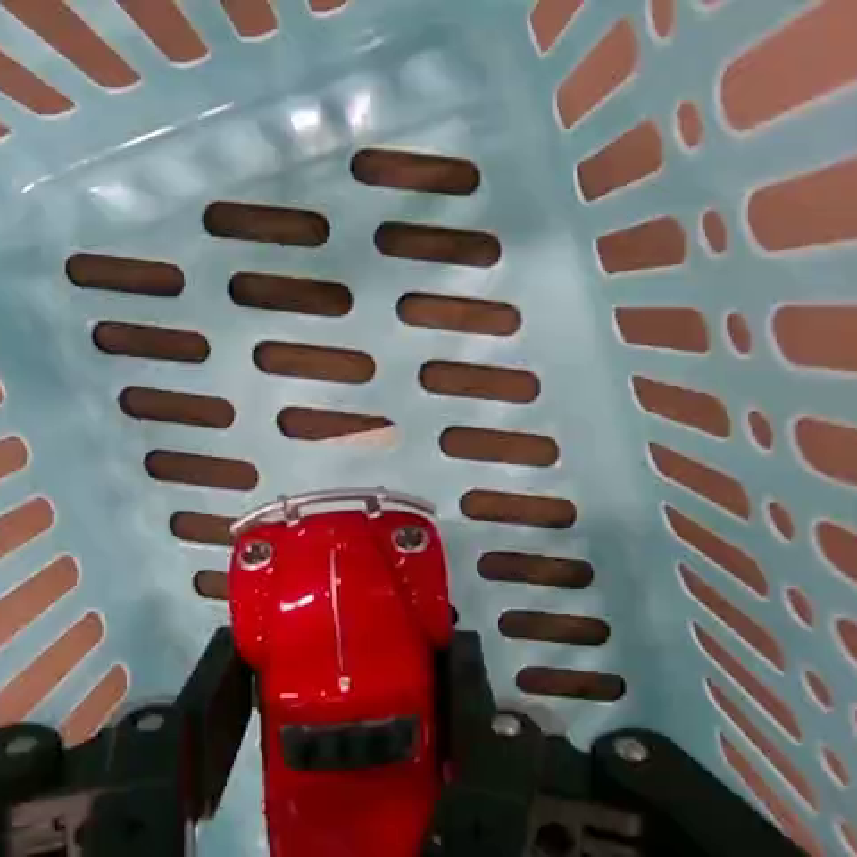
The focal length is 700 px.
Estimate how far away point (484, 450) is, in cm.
22.1
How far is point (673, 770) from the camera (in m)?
0.095
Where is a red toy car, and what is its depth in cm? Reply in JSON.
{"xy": [338, 588], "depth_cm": 13.0}
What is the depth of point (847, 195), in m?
0.092
